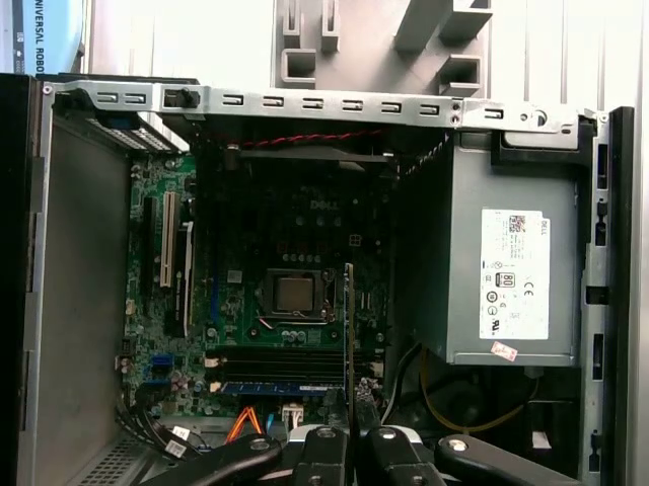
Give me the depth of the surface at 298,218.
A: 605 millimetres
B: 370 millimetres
B

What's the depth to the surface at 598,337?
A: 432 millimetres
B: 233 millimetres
B

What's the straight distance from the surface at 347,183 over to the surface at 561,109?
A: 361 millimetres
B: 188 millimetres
B

